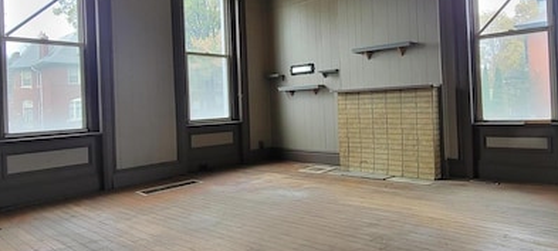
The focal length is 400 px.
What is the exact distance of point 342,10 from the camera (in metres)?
6.26

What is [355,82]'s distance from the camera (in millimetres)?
6178

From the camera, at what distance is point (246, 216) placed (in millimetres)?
3906

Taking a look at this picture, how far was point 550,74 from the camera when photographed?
4.56 meters

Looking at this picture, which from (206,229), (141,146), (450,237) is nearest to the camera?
(450,237)

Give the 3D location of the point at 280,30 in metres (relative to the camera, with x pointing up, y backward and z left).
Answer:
(1.75, -7.33, -0.03)

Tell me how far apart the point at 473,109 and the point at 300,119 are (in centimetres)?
293

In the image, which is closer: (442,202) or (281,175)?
(442,202)

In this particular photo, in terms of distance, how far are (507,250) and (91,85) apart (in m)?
4.98

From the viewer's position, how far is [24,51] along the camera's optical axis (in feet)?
15.7

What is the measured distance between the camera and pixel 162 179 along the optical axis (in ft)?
19.7

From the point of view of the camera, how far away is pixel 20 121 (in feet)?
15.7

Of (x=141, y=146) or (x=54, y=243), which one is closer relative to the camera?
(x=54, y=243)

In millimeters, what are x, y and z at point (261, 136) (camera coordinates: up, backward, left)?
(-199, -7550, 307)

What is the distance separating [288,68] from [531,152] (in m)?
4.01

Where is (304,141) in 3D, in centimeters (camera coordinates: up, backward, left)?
(-26, -713, -46)

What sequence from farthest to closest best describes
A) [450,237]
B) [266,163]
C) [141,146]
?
1. [266,163]
2. [141,146]
3. [450,237]

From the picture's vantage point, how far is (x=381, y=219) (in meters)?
3.57

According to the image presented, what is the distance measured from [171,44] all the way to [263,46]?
1964 millimetres

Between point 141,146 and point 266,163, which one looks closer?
point 141,146

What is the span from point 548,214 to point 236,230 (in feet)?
8.78

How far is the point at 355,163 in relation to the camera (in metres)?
6.08

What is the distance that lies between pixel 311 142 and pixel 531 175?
10.9 feet
